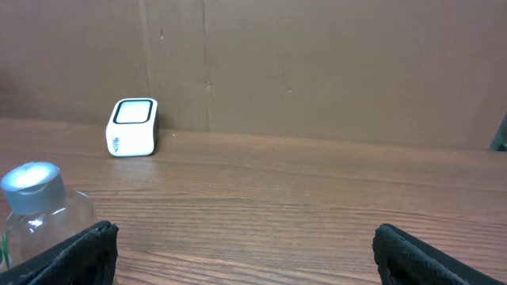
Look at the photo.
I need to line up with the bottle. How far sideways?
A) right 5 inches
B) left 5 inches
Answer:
B
